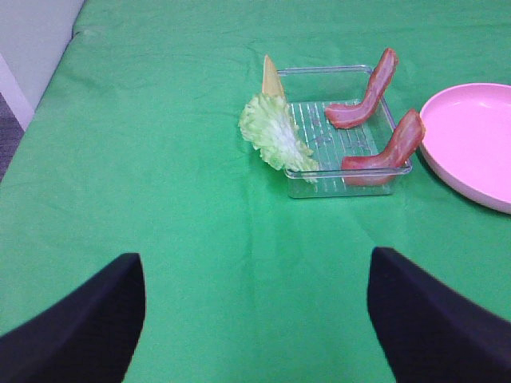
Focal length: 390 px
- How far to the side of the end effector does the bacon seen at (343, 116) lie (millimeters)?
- 127 millimeters right.
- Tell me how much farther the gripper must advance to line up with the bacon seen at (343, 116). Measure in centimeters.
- About 42.1 centimeters.
